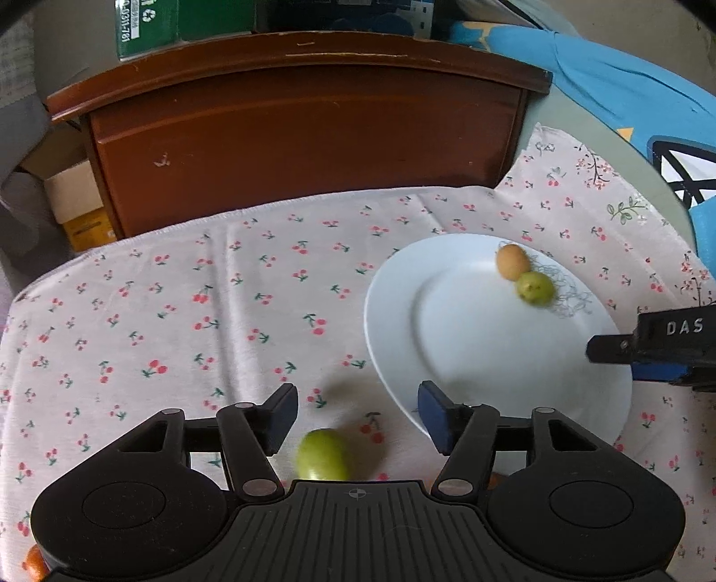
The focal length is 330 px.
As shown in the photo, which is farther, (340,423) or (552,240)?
(552,240)

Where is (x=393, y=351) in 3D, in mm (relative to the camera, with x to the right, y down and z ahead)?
(20, 24, 195)

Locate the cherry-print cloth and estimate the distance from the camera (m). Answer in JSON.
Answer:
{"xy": [179, 314], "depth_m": 0.213}

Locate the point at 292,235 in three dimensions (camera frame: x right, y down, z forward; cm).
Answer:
(-5.6, -6.3, 27.6)

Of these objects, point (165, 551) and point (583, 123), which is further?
point (583, 123)

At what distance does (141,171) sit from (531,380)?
0.346 m

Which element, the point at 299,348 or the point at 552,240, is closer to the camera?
the point at 299,348

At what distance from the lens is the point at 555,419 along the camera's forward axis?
3.24 inches

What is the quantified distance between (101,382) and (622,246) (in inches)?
17.43

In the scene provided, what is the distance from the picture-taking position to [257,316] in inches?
8.52

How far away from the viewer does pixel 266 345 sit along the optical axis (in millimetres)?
201

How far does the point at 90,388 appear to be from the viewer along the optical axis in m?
0.164

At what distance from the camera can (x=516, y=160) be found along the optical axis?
352 mm

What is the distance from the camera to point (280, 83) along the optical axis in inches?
8.67

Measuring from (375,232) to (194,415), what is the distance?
8.17 inches

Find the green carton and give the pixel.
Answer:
(147, 27)

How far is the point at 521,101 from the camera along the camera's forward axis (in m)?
0.293

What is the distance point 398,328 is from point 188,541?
17.8cm

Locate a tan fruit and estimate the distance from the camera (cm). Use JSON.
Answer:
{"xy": [512, 260], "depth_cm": 24.3}

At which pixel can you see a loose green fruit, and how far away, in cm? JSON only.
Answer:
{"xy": [323, 455], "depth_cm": 13.7}

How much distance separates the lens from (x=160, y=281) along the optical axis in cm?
23.2

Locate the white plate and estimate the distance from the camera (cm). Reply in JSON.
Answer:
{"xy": [448, 358], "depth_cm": 19.8}
